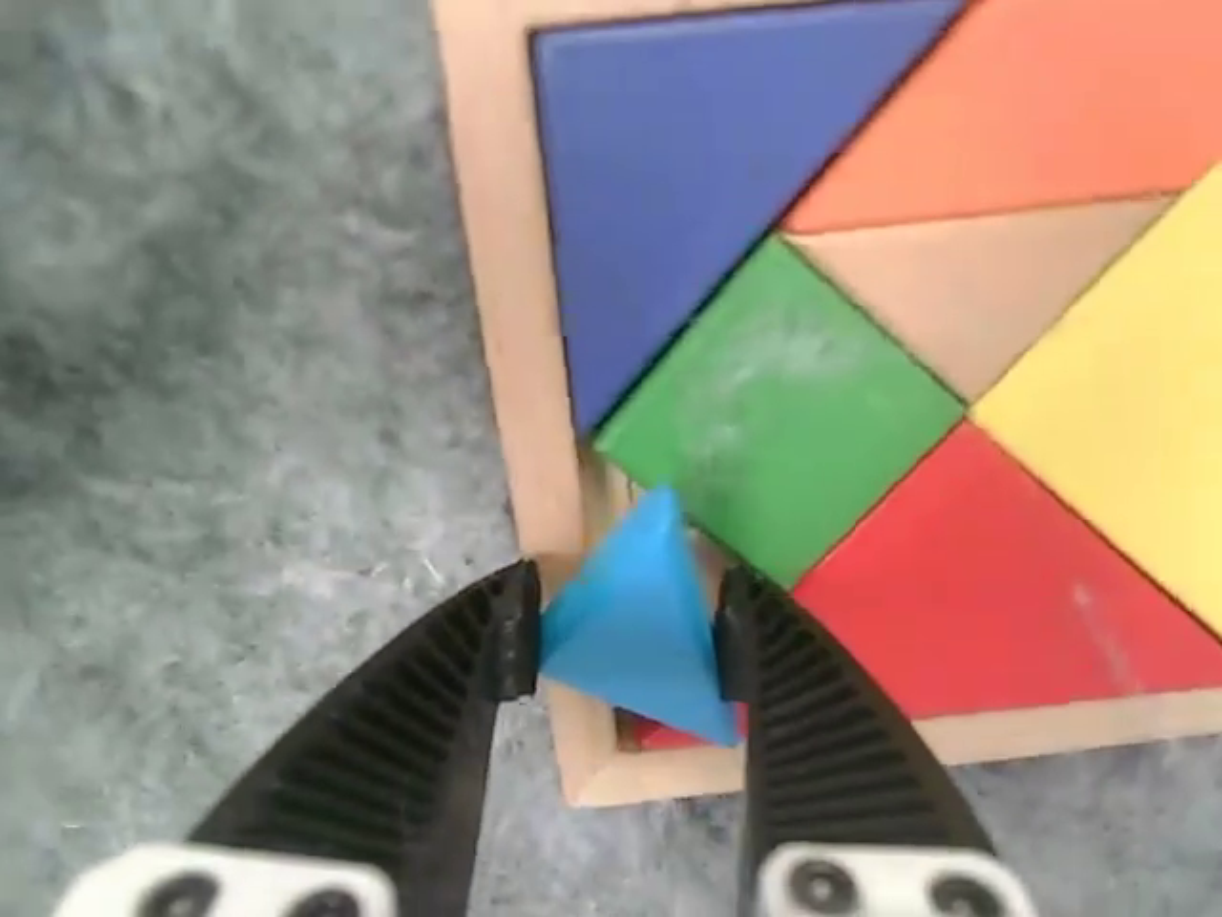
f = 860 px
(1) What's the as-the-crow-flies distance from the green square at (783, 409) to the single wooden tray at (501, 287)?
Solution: around 4.1 centimeters
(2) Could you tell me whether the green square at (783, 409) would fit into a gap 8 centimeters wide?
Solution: yes
